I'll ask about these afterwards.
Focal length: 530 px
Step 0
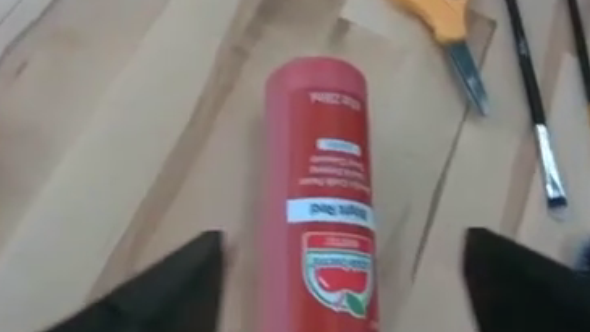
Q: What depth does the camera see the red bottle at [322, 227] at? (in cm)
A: around 20.1 centimeters
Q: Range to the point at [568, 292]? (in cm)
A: around 7.5 centimeters
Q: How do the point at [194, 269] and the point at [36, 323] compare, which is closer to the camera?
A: the point at [194, 269]
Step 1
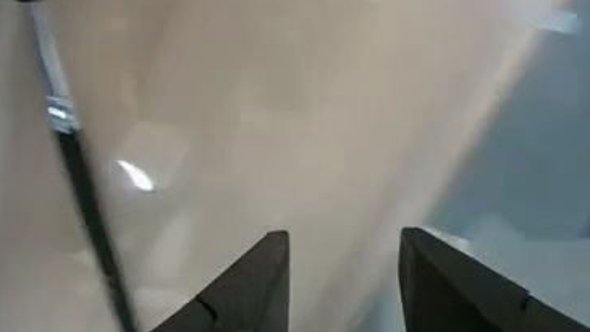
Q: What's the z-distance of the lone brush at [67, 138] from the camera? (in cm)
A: around 13.6 centimeters
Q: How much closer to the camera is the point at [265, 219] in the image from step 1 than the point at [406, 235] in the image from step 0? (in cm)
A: 9.6 centimeters
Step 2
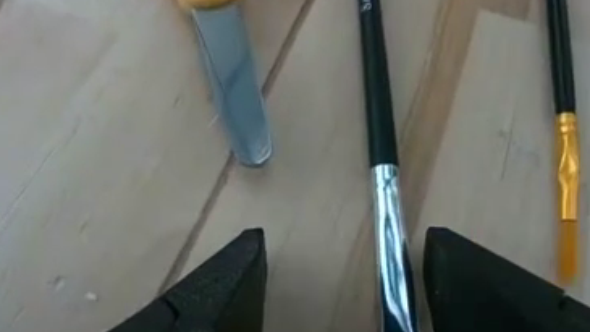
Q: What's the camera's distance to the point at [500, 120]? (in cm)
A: around 12.8 centimeters
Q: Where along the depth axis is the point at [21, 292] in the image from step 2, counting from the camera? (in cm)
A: around 10.8 centimeters
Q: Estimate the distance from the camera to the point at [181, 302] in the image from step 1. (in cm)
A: around 16.9 centimeters
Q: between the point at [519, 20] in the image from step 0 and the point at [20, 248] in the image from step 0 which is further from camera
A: the point at [519, 20] in the image from step 0
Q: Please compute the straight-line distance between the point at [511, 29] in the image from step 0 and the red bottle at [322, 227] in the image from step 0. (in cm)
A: around 19.4 centimeters
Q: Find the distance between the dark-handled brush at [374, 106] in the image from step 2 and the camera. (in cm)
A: around 12.6 centimeters
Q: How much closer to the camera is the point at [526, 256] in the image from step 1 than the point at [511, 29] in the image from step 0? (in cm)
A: 12.2 centimeters
